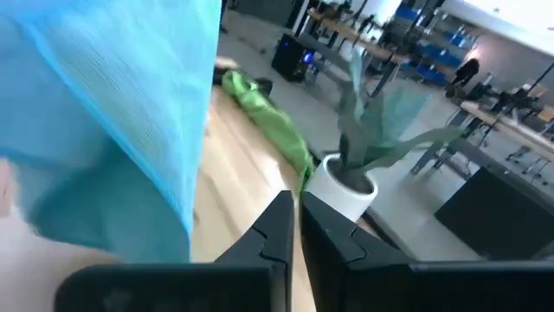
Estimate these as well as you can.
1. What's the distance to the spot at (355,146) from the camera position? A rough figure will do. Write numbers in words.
thirty-nine centimetres
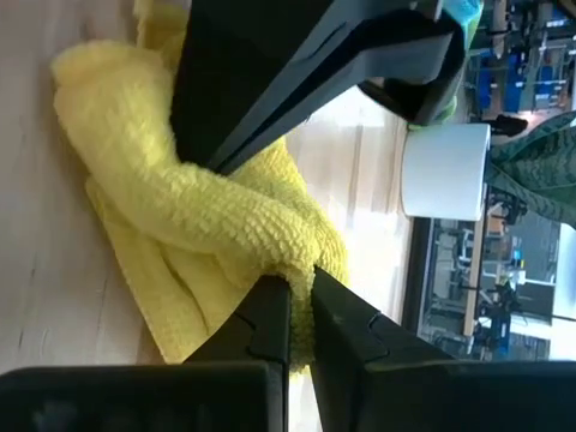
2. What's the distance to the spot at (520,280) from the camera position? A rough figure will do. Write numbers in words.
three hundred three centimetres
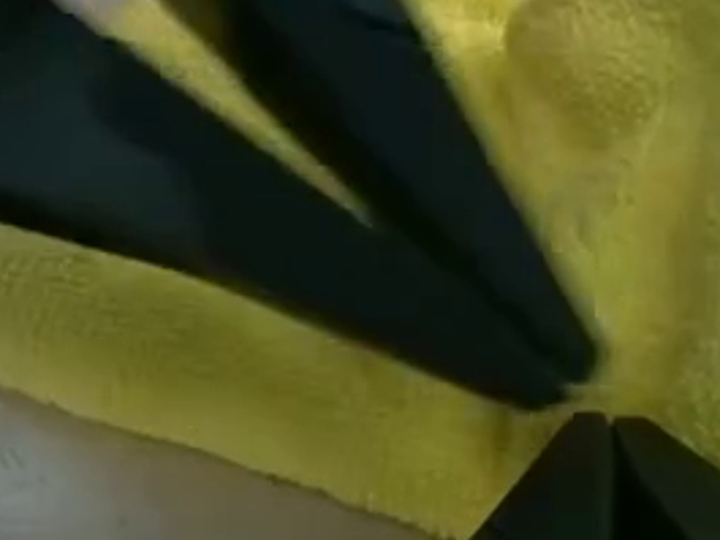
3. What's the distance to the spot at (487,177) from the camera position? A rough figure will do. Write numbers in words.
eight centimetres
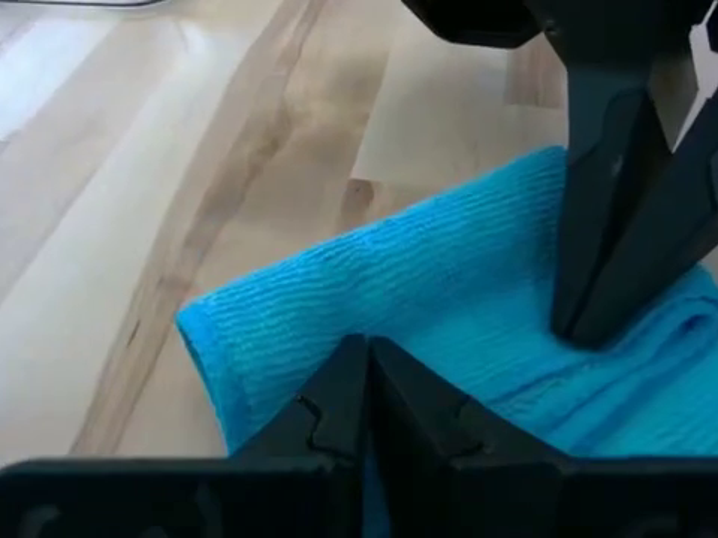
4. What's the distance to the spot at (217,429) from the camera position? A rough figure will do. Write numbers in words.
eleven centimetres
